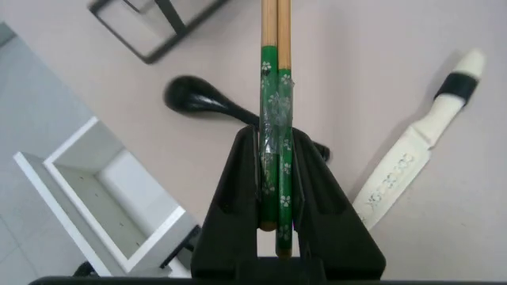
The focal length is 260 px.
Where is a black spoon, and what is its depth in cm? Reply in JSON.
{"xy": [192, 96], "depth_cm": 25.5}
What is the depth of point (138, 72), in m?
0.311
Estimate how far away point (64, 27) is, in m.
0.352
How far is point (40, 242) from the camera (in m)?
1.101
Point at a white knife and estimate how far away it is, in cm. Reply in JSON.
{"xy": [402, 163], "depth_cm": 24.6}
